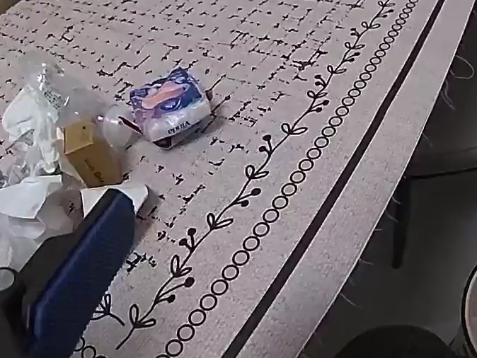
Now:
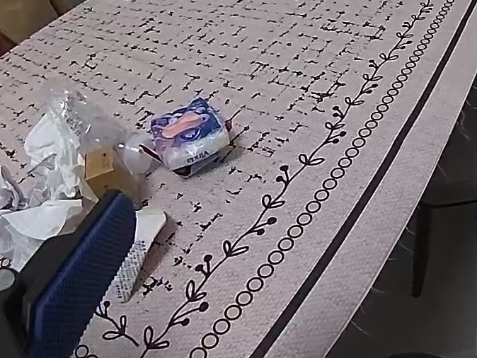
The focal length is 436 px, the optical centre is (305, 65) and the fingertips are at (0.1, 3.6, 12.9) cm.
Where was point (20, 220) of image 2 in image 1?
[0, 199]
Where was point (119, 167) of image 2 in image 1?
[99, 140]
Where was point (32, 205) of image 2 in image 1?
[11, 183]
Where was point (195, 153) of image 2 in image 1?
[176, 124]
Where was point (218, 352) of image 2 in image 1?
[206, 329]
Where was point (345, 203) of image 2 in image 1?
[330, 173]
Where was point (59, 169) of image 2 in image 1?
[38, 144]
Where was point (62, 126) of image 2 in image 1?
[40, 100]
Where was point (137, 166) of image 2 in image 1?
[117, 139]
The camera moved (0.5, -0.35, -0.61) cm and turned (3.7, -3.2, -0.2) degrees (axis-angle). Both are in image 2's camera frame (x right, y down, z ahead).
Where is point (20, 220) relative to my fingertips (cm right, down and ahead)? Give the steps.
In image 1: (0, 199)
Lens distortion: too large to triangulate
Depth by eye ≈ 24.5 cm
Right of the camera ≈ -20.0 cm
Down from the camera ≈ 10.9 cm
Offset = (right, down, depth) − fingertips = (-20.0, 10.9, 24.5) − (0.1, 3.6, 12.9) = (-20.1, 7.3, 11.6) cm
Would closing now pinch that exact spot? no
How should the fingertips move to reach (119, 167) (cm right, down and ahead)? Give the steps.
In image 1: (99, 140)
Lens distortion: too large to triangulate
Depth by eye ≈ 29.5 cm
Right of the camera ≈ -13.7 cm
Down from the camera ≈ 7.5 cm
Offset = (right, down, depth) − fingertips = (-13.7, 7.5, 29.5) − (0.1, 3.6, 12.9) = (-13.8, 3.9, 16.6) cm
Would closing now pinch that exact spot? no
